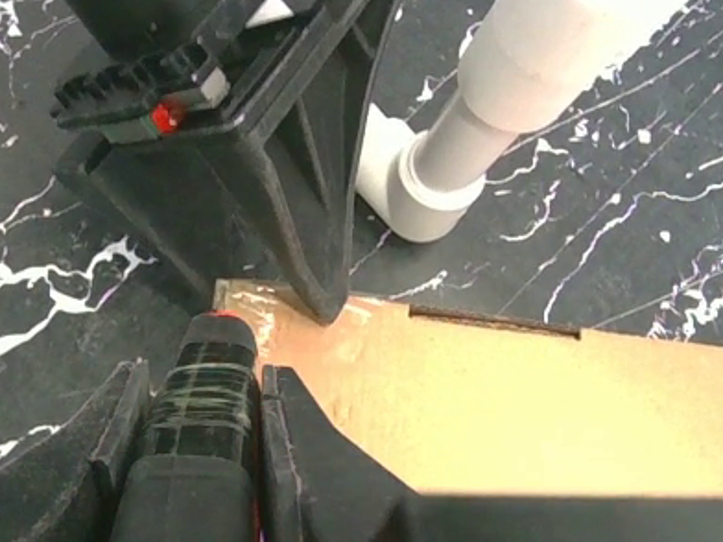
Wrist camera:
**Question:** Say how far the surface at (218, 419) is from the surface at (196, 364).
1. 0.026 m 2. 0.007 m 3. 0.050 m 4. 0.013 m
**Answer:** 1

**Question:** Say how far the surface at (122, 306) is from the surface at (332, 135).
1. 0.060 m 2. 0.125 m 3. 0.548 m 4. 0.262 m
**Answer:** 2

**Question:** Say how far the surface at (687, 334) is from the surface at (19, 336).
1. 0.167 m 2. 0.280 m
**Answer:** 2

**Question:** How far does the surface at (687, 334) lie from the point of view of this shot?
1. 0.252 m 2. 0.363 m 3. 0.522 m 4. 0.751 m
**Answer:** 2

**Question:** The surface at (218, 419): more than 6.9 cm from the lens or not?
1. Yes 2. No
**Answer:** 1

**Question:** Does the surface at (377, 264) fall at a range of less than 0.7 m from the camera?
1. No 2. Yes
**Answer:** 2

